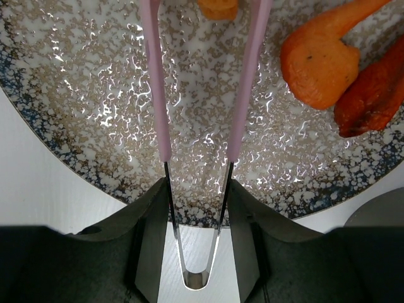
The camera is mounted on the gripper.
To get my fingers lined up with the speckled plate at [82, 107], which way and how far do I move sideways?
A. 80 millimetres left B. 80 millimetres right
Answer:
A. 80 millimetres left
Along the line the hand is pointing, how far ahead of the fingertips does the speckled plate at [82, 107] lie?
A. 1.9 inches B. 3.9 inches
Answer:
A. 1.9 inches
